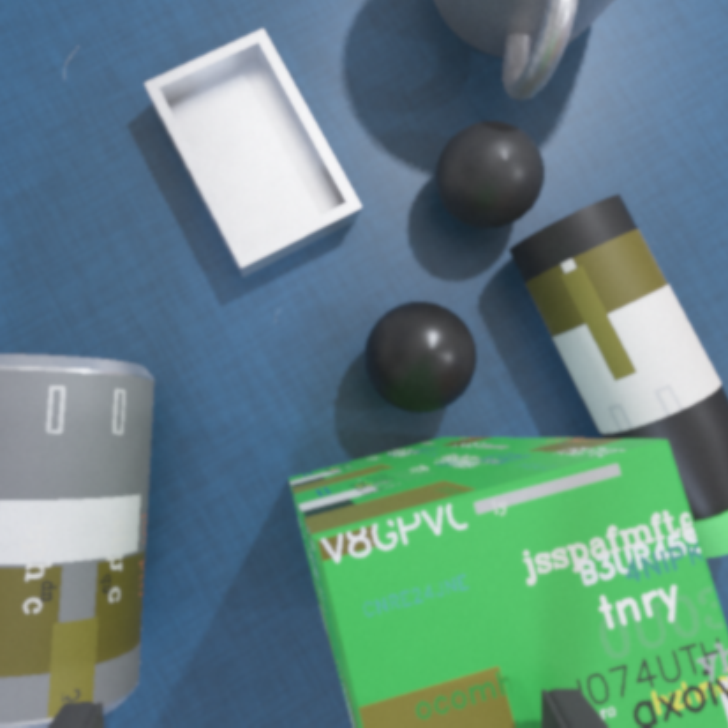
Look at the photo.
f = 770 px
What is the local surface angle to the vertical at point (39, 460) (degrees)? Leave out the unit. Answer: 73
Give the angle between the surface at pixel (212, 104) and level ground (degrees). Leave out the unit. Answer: 0
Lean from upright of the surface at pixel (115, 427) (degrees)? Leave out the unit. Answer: 37
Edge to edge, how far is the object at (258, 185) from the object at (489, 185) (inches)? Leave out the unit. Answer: 1.2
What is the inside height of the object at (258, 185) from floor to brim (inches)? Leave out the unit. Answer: 0.6
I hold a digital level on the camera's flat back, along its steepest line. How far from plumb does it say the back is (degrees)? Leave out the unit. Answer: 81
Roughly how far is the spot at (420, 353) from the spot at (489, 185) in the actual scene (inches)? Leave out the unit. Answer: 2.7
